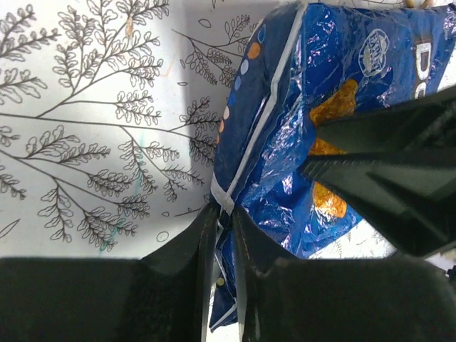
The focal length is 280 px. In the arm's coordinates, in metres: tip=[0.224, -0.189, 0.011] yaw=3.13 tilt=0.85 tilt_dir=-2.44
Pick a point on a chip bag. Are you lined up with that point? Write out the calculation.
Chip bag: pixel (281, 81)
Going straight down, the gripper lands at: (217, 206)
Gap right in the picture ≈ 0.003 m
Gap up in the picture ≈ 0.067 m
Picture right, in the arm's axes = (cos(yaw), sin(yaw)) = (cos(3.13), sin(3.13)) = (-1.000, 0.012)
Picture up, in the arm's axes = (-sin(yaw), cos(yaw)) = (-0.012, -1.000)
Move = gap right × picture right + gap up × picture up = 0.003 × (-1.000, 0.012) + 0.067 × (-0.012, -1.000) = (-0.004, -0.067) m
Target = tip + move = (0.224, -0.189) + (-0.004, -0.067) = (0.220, -0.256) m
Length of the move = √((-0.004)² + (-0.067)²) = 0.067 m
Lined up (within 0.02 m)? 0.067 ≥ 0.02, so no
